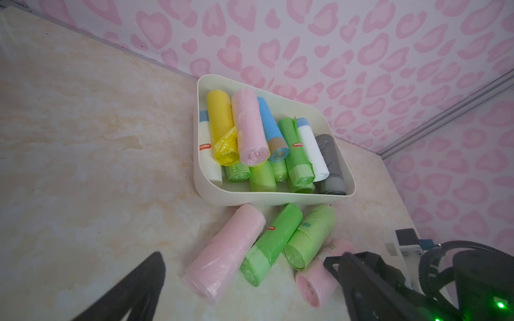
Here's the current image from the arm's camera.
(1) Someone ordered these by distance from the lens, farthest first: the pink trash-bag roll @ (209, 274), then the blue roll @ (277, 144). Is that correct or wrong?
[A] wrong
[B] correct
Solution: A
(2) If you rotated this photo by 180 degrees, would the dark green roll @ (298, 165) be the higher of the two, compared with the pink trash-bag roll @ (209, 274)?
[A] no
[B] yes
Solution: A
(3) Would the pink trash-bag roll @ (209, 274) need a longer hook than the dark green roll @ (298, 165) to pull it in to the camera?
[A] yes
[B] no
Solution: B
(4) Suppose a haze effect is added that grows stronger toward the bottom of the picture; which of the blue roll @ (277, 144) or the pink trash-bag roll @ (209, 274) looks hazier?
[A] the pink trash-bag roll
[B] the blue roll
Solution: A
